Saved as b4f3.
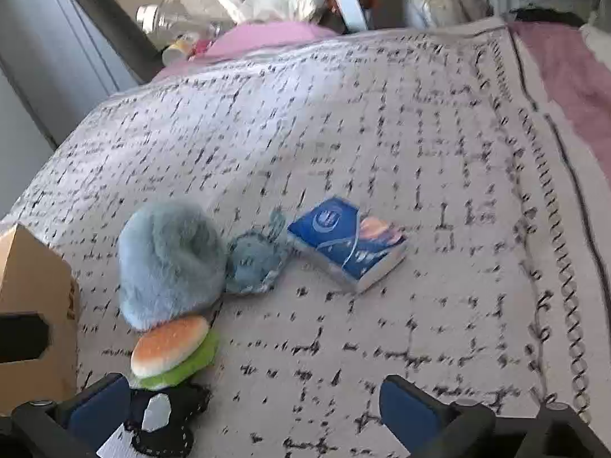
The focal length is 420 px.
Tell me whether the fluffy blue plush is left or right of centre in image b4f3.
Left
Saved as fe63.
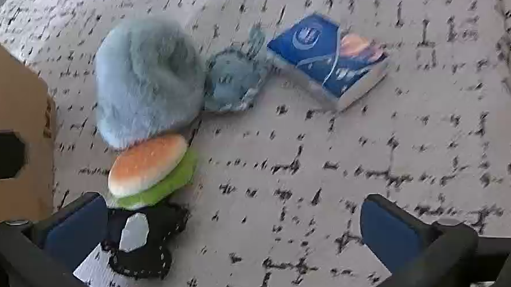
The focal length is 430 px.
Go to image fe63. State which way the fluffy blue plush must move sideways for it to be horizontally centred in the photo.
Right
